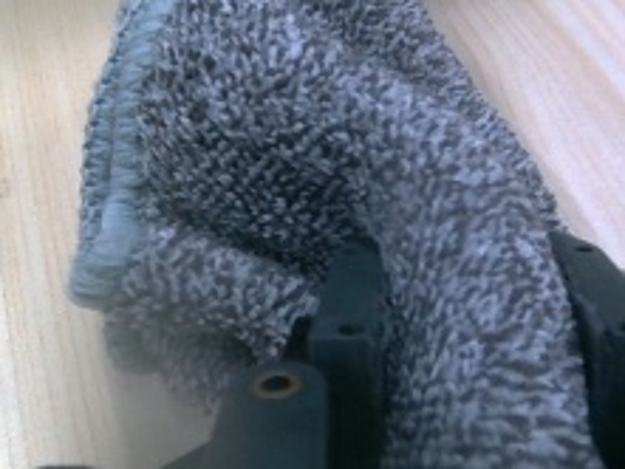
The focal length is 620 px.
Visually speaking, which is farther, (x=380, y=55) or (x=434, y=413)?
(x=380, y=55)

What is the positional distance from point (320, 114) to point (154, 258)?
33 mm

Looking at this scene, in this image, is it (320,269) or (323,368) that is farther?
(320,269)

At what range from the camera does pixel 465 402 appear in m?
0.069

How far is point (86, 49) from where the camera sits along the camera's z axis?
17.5 cm

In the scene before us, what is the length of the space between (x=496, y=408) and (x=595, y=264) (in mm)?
30

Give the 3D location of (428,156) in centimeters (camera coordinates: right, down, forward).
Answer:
(1.7, -1.1, 8.9)

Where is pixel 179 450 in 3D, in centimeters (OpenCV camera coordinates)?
(-2.1, 3.5, 10.2)

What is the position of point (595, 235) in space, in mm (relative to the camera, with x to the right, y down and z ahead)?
(58, 0, 120)

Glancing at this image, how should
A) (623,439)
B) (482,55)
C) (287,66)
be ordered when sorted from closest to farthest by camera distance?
(623,439), (287,66), (482,55)

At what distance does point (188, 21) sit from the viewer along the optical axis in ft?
0.320

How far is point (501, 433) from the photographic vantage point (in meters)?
0.065

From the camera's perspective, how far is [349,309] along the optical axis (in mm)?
79

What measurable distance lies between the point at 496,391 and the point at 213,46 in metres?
0.064

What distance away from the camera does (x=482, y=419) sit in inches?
2.63

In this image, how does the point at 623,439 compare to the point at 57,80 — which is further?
the point at 57,80

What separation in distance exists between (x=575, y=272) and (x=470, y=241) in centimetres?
1.6

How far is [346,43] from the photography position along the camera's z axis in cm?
10.1

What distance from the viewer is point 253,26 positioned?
96 mm

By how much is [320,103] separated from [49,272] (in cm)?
7.7

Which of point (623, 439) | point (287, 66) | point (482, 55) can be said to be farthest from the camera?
point (482, 55)

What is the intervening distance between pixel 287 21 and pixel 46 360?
0.262ft

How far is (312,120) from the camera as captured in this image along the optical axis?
0.094m
